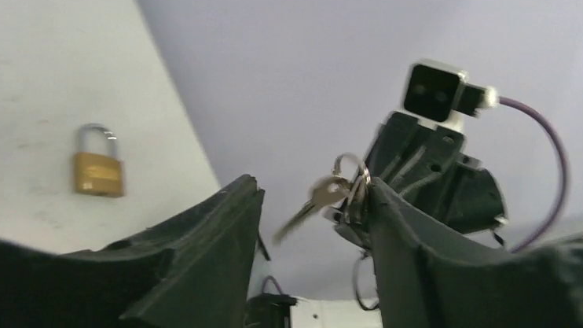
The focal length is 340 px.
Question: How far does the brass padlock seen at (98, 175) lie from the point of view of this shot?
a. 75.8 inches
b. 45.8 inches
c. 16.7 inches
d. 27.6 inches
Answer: c. 16.7 inches

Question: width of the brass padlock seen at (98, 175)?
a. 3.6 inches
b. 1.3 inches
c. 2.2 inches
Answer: c. 2.2 inches

